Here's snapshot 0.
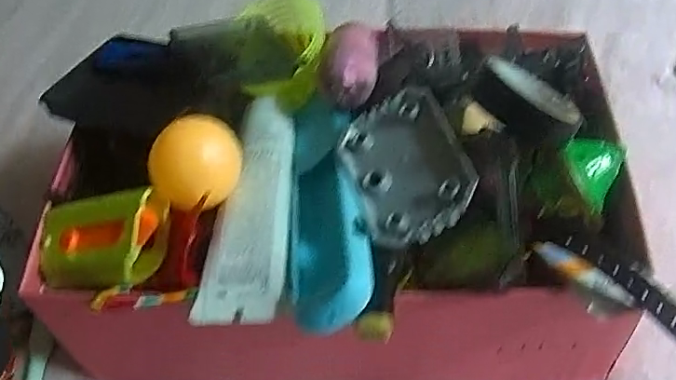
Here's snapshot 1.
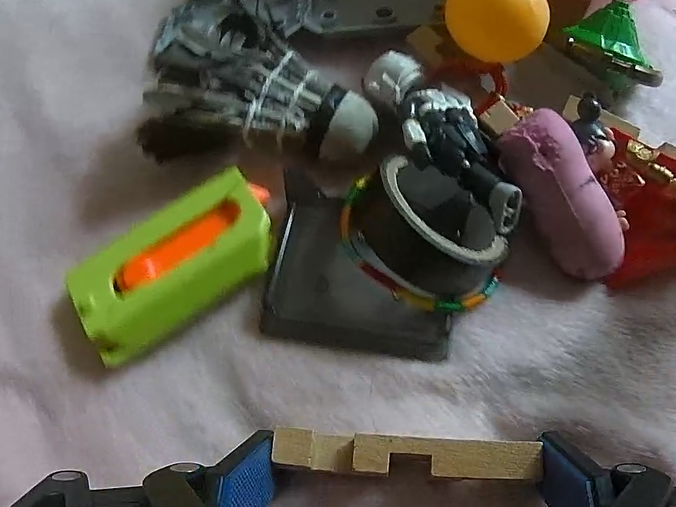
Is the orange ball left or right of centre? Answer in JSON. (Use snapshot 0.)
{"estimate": "left"}
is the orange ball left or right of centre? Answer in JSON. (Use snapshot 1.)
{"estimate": "right"}
